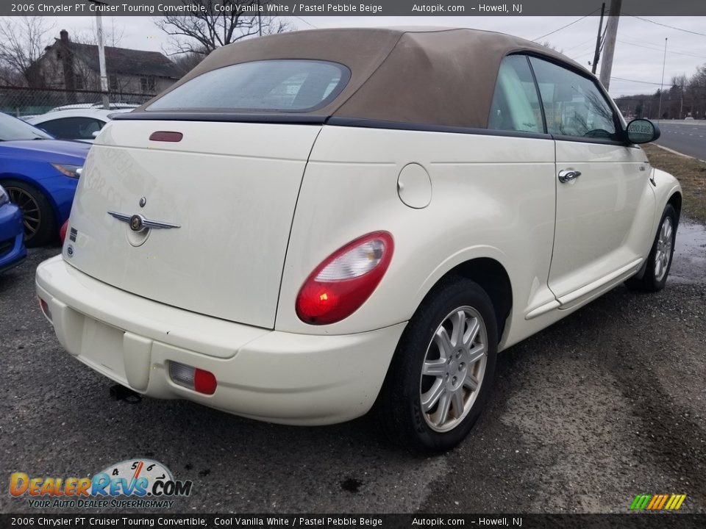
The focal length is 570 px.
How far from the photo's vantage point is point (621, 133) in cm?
351

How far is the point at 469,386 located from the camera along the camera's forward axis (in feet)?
7.92

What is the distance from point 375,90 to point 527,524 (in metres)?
1.64

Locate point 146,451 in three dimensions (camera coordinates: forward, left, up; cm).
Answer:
(232, 84, -76)

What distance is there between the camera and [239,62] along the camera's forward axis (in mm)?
2625

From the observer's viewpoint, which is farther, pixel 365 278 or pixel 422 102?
pixel 422 102

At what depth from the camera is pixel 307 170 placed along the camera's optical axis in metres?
1.82

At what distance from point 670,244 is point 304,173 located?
3.73 metres

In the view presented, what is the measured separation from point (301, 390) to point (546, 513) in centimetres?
99

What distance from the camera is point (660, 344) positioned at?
347 cm

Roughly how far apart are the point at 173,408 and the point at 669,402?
7.81 ft

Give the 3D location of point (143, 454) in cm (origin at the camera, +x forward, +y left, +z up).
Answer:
(230, 85, -77)

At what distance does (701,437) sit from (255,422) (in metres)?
1.97

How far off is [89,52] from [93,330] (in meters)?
35.6

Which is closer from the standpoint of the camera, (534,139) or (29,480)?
(29,480)

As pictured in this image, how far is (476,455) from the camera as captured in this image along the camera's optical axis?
7.63 ft

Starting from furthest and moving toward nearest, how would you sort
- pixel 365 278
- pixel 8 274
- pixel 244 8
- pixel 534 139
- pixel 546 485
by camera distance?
pixel 244 8 > pixel 8 274 > pixel 534 139 > pixel 546 485 > pixel 365 278

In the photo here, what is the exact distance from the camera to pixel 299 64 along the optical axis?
2.39 meters

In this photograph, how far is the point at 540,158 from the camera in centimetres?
262

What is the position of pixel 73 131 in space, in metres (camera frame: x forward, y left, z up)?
(8.17, 4.01, 1.91)

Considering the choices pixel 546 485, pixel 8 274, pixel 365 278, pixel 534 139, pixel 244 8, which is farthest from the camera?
pixel 244 8

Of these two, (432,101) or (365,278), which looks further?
(432,101)

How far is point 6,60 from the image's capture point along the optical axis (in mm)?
24828
